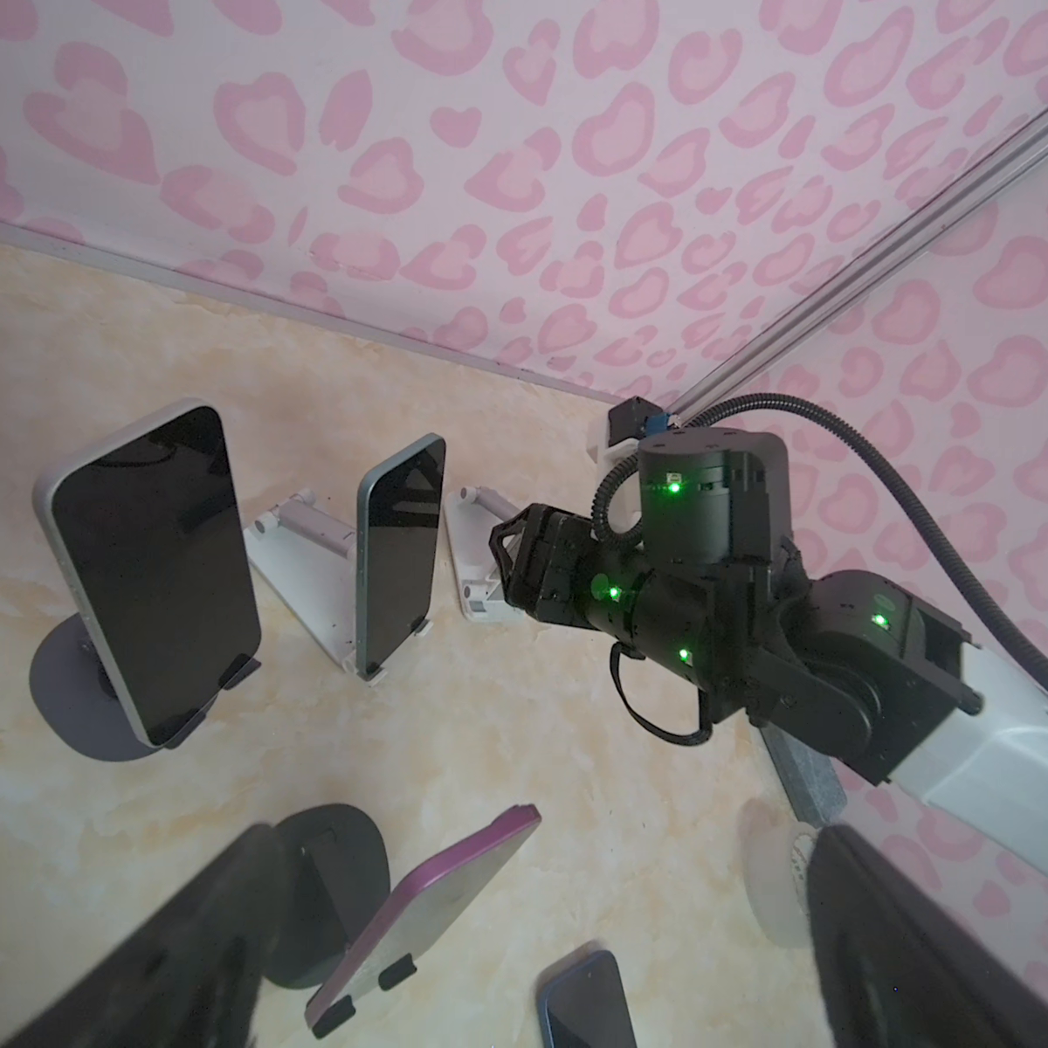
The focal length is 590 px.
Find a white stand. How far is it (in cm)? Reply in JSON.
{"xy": [475, 507], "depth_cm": 53.6}
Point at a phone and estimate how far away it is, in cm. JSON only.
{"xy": [138, 507], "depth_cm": 21.7}
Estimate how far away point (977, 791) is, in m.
0.237
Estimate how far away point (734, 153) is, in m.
0.529
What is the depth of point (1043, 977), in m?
0.603
